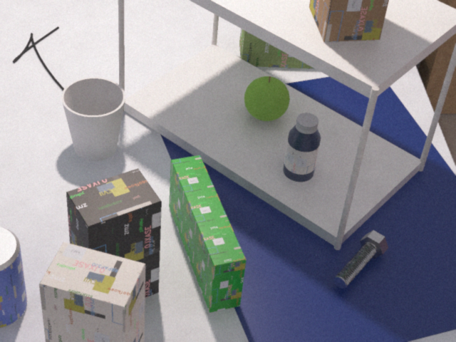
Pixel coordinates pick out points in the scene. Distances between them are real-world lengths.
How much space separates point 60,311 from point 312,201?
44.6cm

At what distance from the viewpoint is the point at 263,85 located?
51.81 inches

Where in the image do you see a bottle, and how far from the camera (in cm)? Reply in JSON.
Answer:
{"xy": [302, 148], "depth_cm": 121.7}

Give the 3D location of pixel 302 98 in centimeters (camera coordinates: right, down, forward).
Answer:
(11.8, -11.4, 140.0)

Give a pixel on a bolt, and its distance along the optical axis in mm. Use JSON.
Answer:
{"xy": [357, 263], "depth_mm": 1149}

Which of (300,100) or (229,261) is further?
(300,100)

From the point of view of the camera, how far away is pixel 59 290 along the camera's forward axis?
886mm

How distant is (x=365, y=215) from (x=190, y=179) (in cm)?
25.9

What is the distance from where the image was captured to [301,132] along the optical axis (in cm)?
121.1

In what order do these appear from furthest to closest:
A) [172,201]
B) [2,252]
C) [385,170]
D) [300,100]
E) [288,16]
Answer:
[300,100] → [385,170] → [172,201] → [288,16] → [2,252]

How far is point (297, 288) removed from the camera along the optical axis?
1.142m

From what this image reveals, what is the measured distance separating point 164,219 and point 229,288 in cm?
17.8

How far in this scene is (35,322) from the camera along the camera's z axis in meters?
1.075

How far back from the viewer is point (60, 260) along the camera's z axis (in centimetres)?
91.2

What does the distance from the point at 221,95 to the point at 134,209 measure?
436 millimetres

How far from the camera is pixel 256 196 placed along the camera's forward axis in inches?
49.54

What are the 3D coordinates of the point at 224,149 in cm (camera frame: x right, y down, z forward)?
(-0.5, -3.1, 129.9)

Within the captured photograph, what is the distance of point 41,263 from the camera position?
114.2 centimetres

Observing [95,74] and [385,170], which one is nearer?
[385,170]
